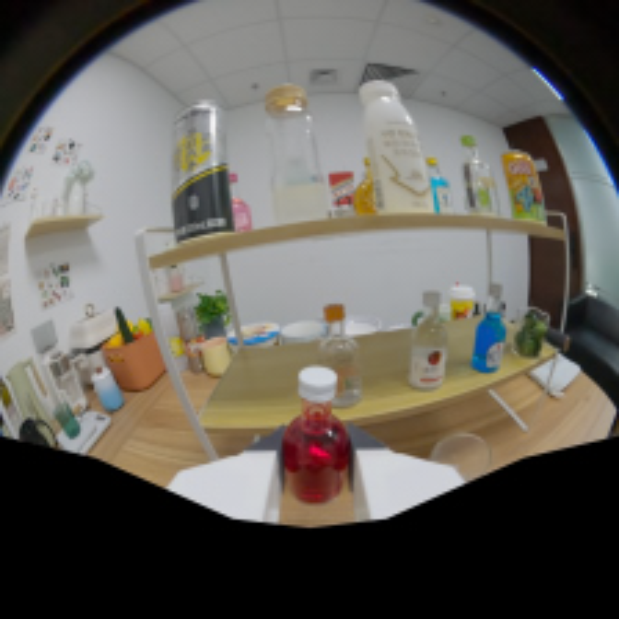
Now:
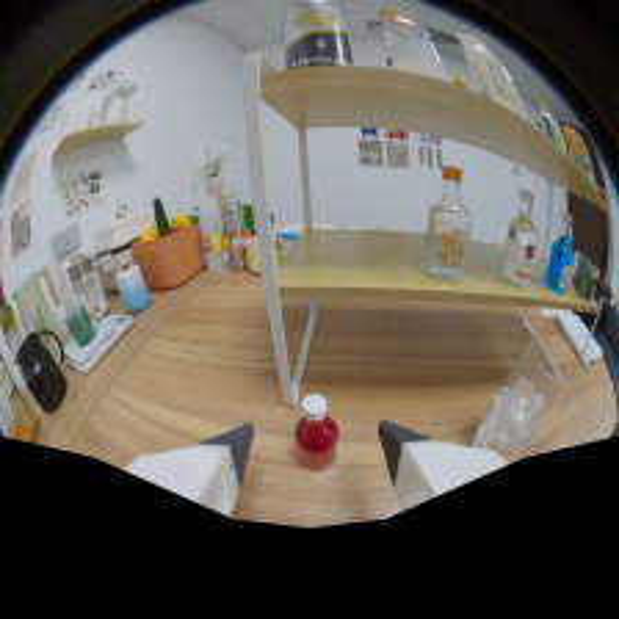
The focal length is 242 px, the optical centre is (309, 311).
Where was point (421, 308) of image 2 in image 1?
hidden
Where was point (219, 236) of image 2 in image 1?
[177, 340]
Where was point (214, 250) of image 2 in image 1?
[174, 352]
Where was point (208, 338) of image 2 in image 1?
[174, 442]
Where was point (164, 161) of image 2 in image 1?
[125, 254]
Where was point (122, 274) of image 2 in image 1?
[97, 377]
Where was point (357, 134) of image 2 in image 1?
hidden
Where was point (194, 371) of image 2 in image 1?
[166, 471]
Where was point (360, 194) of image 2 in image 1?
[316, 271]
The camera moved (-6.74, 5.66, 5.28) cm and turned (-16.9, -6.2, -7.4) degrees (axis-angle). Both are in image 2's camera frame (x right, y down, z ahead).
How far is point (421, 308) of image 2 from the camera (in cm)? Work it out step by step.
Match in image 1: hidden, so can't triangulate
Estimated depth ≈ 44.5 cm
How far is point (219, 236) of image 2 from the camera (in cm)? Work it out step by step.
Match in image 1: (177, 340)
Lens distortion: too large to triangulate
Estimated depth ≈ 62.0 cm
